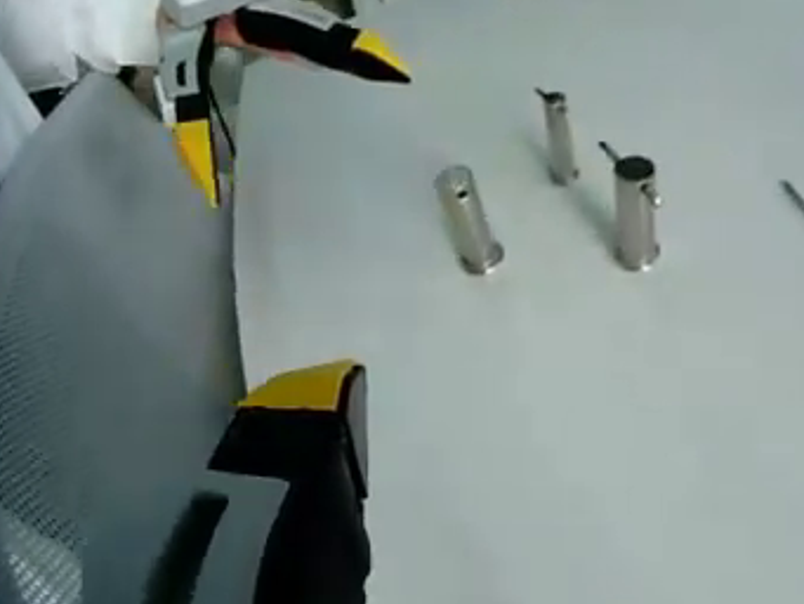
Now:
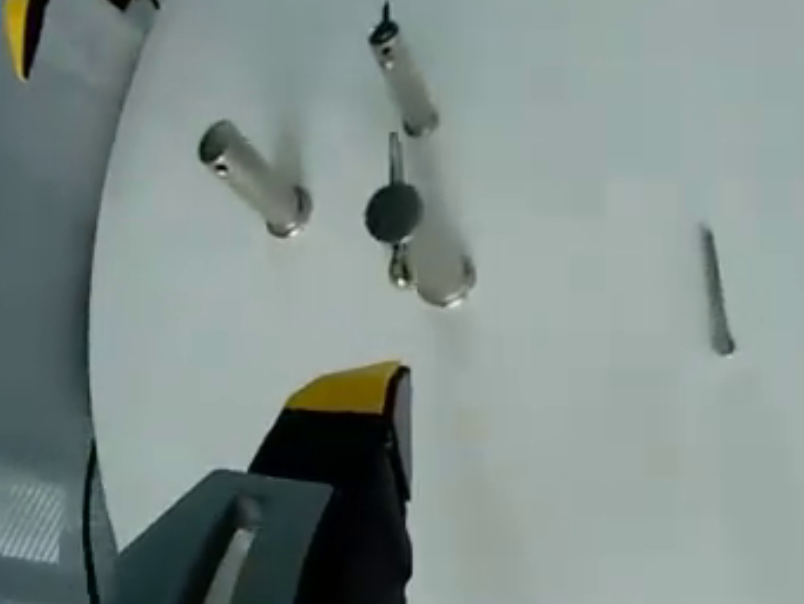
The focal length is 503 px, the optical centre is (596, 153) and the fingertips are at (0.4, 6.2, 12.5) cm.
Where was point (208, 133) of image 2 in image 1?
[442, 173]
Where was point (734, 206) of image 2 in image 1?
[794, 163]
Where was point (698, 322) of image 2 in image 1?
out of view
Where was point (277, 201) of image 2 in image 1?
[483, 239]
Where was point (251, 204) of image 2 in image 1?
[459, 245]
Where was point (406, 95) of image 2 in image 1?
[566, 147]
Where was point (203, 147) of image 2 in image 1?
[442, 184]
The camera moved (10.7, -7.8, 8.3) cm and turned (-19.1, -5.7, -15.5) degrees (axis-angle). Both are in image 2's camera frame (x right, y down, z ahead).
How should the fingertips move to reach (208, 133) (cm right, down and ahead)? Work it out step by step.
In image 1: (442, 173)
Lens distortion: too large to triangulate
Depth ~ 14.9 cm
Right of the camera ~ -14.8 cm
Down from the camera ~ -0.8 cm
Offset = (right, down, depth) - fingertips = (-14.8, -0.8, 14.9) - (0.4, 6.2, 12.5) = (-15.2, -7.0, 2.4) cm
Is that point where the fingertips would close? no
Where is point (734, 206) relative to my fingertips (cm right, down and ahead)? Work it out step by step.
In image 1: (794, 163)
Lens distortion: small
Without the rotation = (794, 163) rotated by (19.1, 5.7, 15.5) degrees = (875, 54)
Parallax in y = 54 - 206 = -152 px
Pixels from centre = 54 - 153 = -99 px
Depth = (focal length * move down - pixels from centre * move ahead) / parallax = (503 * (-7.8) - (-99) * 8.3) / (-152) = (-3923.4 - (-821.7)) / (-152) = -3101.7 / (-152) = 20.4 cm
Right of the camera ~ 5.8 cm
Down from the camera ~ 2.2 cm
Offset = (right, down, depth) - fingertips = (5.8, 2.2, 20.4) - (0.4, 6.2, 12.5) = (5.4, -4.0, 7.9) cm
Is that point where the fingertips would close? no
